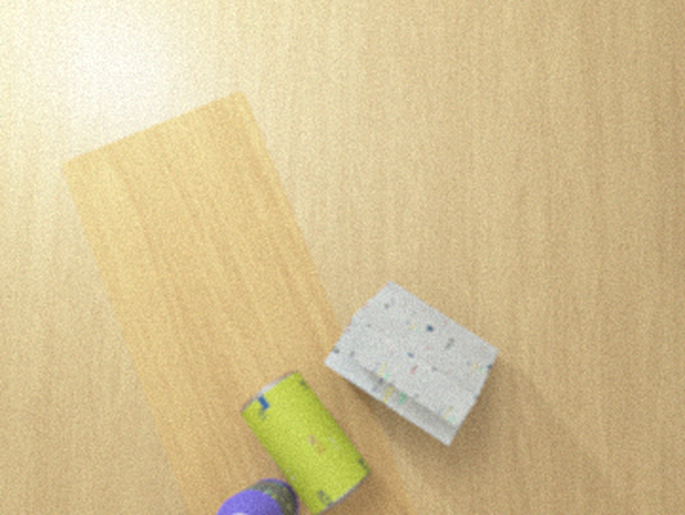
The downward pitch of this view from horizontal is 79 deg.
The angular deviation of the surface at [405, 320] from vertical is 30 deg.
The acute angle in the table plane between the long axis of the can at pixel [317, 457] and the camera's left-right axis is 53 deg.
